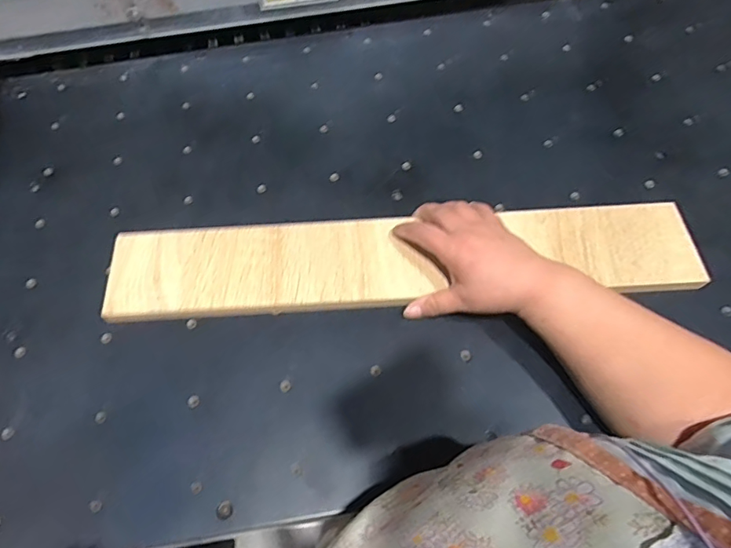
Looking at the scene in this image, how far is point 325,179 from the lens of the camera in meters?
0.538

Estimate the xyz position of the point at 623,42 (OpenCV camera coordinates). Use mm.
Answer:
(331, -301, 659)

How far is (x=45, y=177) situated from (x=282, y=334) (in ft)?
1.136

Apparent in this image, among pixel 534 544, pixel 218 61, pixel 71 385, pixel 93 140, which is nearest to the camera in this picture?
pixel 534 544

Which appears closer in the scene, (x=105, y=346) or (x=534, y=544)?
(x=534, y=544)

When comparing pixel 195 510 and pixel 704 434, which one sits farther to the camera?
pixel 195 510

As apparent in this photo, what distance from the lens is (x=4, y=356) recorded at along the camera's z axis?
42.8 centimetres

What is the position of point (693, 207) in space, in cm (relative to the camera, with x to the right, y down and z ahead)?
(35.0, -7.1, 55.4)

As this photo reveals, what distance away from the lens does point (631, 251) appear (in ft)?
1.584

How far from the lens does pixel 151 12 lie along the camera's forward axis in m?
0.569

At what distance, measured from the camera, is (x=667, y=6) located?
70.5cm

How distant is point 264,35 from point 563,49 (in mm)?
631

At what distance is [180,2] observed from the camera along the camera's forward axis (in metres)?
0.569

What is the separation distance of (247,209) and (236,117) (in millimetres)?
139

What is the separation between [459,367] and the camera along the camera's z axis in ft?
1.448

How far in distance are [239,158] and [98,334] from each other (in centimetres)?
24.3

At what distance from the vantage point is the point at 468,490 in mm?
261

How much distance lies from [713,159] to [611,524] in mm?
497

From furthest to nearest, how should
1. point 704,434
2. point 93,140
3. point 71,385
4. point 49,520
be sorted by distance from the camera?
point 93,140
point 71,385
point 49,520
point 704,434

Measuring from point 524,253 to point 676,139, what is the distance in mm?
283

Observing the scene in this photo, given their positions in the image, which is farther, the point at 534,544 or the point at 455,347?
the point at 455,347

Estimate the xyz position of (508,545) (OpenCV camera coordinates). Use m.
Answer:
(0.065, 0.126, 0.231)

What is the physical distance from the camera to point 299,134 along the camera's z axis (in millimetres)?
569
